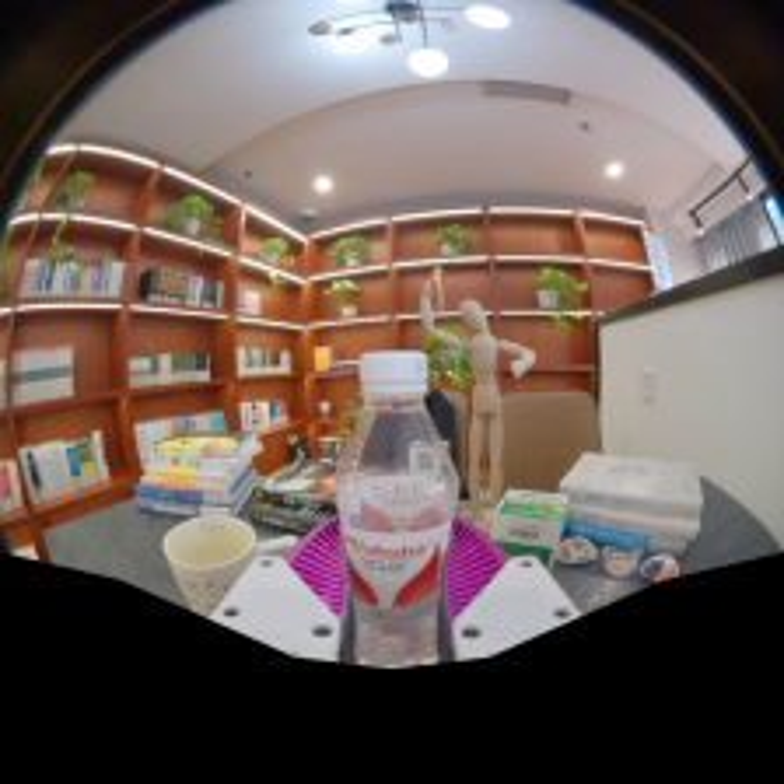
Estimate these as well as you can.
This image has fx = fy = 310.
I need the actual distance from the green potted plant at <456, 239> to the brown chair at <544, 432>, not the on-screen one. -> about 1.724 m
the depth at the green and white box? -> about 0.295 m
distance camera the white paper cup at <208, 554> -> about 0.221 m
